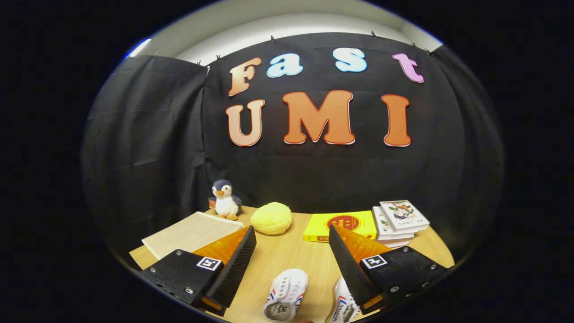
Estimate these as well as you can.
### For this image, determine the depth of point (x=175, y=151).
Around 79.6 centimetres.

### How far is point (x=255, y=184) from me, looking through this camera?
Around 88.3 centimetres.

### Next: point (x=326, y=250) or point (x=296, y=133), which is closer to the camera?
Point (x=326, y=250).

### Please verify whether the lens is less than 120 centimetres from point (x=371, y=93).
Yes.

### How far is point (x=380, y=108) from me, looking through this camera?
Around 58.1 centimetres.

